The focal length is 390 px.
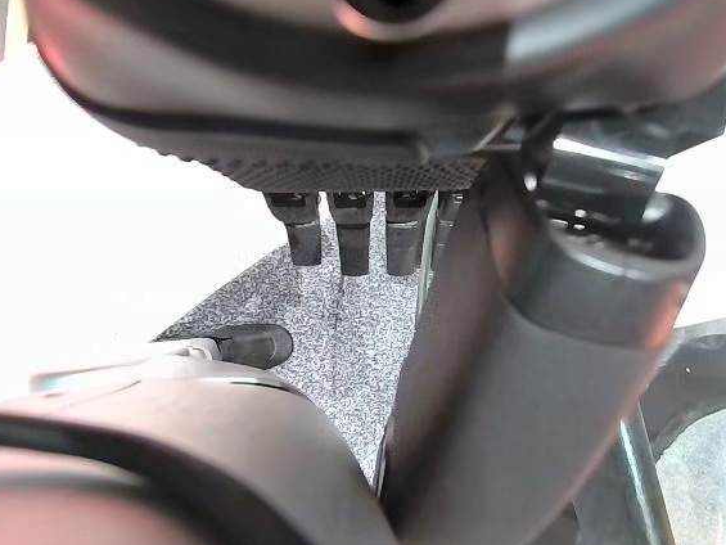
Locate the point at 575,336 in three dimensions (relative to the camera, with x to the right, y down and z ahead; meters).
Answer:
(0.031, 0.009, 0.055)

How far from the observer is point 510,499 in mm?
76

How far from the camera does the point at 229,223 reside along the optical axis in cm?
59.6

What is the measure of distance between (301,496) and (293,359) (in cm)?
52.0

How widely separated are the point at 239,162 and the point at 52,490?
79mm

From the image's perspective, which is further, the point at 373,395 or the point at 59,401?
the point at 373,395

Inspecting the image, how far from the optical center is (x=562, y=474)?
70 mm

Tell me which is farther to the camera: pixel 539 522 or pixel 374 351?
pixel 374 351

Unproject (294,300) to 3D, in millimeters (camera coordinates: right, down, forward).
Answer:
(-104, 44, 604)

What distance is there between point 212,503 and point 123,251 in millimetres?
573

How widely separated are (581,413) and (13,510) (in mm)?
109

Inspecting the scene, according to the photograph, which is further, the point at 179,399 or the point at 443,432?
the point at 179,399

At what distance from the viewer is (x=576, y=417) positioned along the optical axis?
0.207 feet

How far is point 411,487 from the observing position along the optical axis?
85mm

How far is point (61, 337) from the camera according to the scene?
539 mm

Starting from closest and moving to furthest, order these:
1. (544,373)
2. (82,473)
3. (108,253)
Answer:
1. (544,373)
2. (82,473)
3. (108,253)

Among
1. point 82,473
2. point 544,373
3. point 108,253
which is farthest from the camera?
point 108,253

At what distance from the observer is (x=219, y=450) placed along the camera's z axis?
0.304ft

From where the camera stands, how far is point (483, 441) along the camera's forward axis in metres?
0.070

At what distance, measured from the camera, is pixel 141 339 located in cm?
55.7

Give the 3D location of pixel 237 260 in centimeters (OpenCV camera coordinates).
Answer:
(-18.8, -1.7, 59.4)

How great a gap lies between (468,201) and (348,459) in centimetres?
8.5

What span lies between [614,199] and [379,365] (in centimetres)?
59.6
